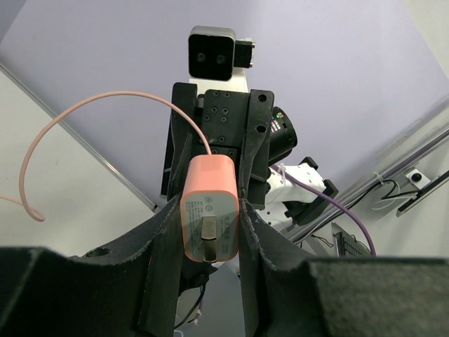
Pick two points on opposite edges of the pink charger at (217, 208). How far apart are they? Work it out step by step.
True span ≈ 2.8 cm
Edge pixels: (180, 208), (238, 208)
Span in the image = 238 − 180 = 58 px
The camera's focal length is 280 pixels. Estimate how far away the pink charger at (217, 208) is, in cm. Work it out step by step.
Distance = focal length × true span / span in the image = 280 × 2.8 / 58 = 13.5 cm
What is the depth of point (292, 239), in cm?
85.1
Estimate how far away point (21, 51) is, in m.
0.77
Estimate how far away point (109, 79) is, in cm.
77.8
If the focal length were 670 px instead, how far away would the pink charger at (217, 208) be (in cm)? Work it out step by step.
Distance = focal length × true span / span in the image = 670 × 2.8 / 58 = 32.3 cm
